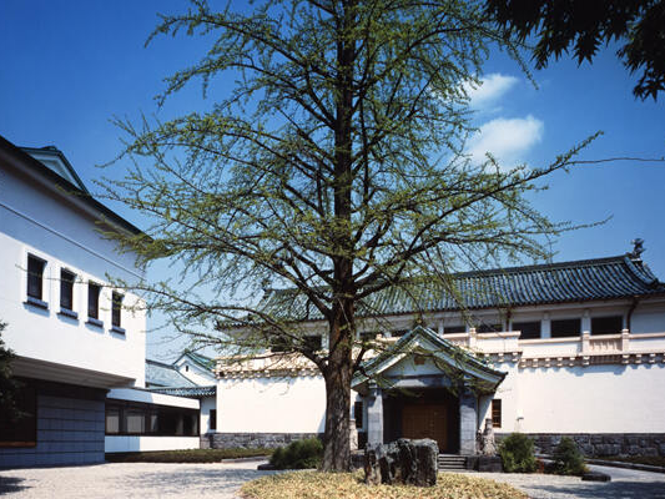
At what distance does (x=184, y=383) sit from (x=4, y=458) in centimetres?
2600

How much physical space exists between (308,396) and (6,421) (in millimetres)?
13339

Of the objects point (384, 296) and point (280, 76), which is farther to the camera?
point (384, 296)

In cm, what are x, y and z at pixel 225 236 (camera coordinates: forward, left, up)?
(944, 176, 22)

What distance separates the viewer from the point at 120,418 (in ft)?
82.9

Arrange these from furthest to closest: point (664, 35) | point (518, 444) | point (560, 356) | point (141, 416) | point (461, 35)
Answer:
point (141, 416) > point (560, 356) > point (518, 444) > point (461, 35) > point (664, 35)

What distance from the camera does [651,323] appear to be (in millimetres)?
23963

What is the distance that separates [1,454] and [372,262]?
44.2ft

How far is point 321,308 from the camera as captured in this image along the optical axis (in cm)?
1062

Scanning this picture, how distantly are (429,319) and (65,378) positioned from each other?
48.5 ft

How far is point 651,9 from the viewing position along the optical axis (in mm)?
7084

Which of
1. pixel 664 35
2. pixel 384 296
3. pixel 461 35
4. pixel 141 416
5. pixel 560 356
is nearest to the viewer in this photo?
pixel 664 35

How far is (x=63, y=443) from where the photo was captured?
18.9m

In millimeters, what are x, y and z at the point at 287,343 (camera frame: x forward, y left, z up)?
(10308, 805, -1688)

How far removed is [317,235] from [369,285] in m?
2.97

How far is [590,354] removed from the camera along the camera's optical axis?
75.5 ft

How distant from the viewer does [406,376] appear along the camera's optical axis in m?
20.7

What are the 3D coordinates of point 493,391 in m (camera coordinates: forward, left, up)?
(20.31, -5.67, -4.99)

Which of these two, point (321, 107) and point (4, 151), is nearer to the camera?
point (321, 107)

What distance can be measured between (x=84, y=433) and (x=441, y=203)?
1694cm

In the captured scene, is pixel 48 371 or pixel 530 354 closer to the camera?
pixel 48 371

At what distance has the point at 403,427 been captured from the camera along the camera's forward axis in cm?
2242

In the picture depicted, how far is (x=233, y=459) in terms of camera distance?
2051 centimetres
